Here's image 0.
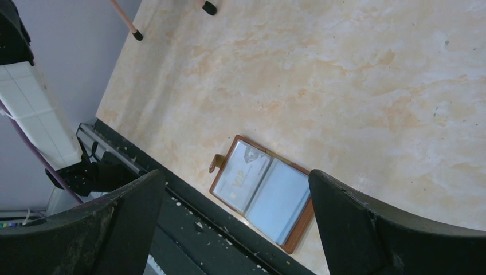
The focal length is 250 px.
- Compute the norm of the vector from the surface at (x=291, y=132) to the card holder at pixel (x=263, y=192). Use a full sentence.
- The surface at (x=291, y=132) and the card holder at pixel (x=263, y=192) sit about 9.4 cm from each other.
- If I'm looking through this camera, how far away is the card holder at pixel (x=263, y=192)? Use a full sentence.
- The camera depth at the card holder at pixel (x=263, y=192) is 34.6 cm.
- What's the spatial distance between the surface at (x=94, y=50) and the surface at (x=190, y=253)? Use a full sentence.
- The vector from the surface at (x=94, y=50) to the surface at (x=190, y=253) has a length of 62.4 cm.
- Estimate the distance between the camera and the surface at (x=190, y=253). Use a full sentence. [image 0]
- The surface at (x=190, y=253) lies at roughly 40.5 cm from the camera.
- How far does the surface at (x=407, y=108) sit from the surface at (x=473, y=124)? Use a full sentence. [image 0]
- The surface at (x=473, y=124) and the surface at (x=407, y=108) sit about 5.9 cm from each other.
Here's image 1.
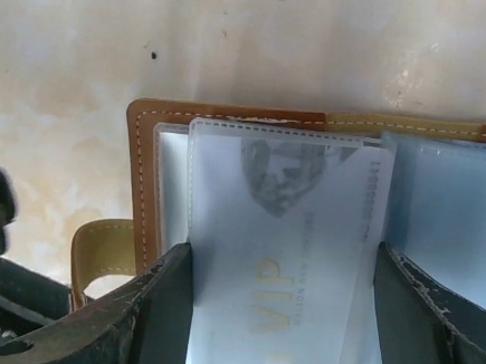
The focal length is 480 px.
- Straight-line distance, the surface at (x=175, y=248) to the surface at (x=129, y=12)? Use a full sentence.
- Measured point to point, the surface at (x=175, y=248) and the surface at (x=129, y=12) are 8.9 cm apart.
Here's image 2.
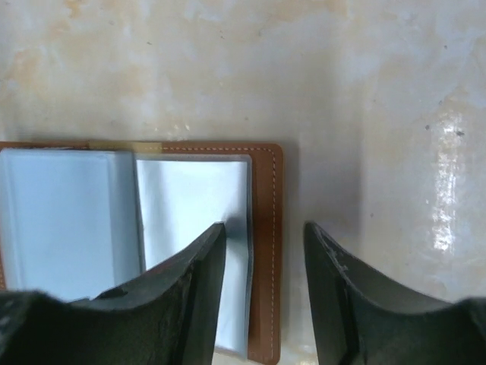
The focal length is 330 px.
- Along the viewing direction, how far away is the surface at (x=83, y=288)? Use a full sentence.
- In camera coordinates, the surface at (x=83, y=288) has a depth of 17.0 cm.
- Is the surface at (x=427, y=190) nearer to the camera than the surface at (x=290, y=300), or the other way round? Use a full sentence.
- Measured from the camera, the closer of the surface at (x=290, y=300) and the surface at (x=427, y=190) is the surface at (x=427, y=190).
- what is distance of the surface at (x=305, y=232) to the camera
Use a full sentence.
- Measured from the camera, the surface at (x=305, y=232) is 13.5 cm away.
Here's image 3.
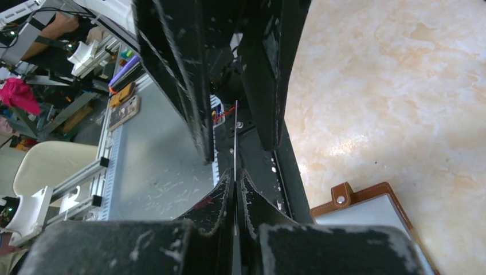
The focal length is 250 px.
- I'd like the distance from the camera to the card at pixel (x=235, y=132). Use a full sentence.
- From the lens, the card at pixel (x=235, y=132) is about 48.3 cm away.
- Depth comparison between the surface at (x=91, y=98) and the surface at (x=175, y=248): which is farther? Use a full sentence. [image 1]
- Of the surface at (x=91, y=98) and the surface at (x=175, y=248), the more remote from the camera is the surface at (x=91, y=98).
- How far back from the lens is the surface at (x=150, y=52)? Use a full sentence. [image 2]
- The camera's distance to the surface at (x=150, y=52) comes out to 16.0 cm.
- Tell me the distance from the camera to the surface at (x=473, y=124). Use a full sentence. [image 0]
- The distance between the lens and the surface at (x=473, y=124) is 24.4 cm.
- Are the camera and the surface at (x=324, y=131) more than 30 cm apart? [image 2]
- no
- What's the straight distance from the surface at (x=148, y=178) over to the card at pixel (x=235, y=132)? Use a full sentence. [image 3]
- Taking depth into account, the surface at (x=148, y=178) and the card at pixel (x=235, y=132) are 26.3 cm apart.
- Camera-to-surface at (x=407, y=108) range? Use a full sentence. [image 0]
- In camera coordinates, the surface at (x=407, y=108) has a depth of 27.8 cm.
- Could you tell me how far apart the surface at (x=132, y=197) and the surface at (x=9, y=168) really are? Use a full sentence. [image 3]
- The direct distance between the surface at (x=132, y=197) and the surface at (x=9, y=168) works out to 388.5 cm.
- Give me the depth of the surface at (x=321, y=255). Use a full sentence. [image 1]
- The z-distance from the camera to the surface at (x=321, y=255) is 13.9 cm.
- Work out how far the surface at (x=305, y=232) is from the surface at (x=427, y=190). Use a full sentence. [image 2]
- The surface at (x=305, y=232) and the surface at (x=427, y=190) sit about 5.3 cm from each other.
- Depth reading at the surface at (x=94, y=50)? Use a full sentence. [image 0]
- From where the picture was taken, the surface at (x=94, y=50) is about 69.5 cm away.
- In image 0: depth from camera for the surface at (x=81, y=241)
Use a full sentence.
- The camera is separated from the surface at (x=81, y=241) by 7.0 cm.
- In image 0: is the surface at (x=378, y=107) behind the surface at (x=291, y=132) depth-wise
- no
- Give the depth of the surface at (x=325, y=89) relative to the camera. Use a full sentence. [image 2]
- The depth of the surface at (x=325, y=89) is 13.7 cm.
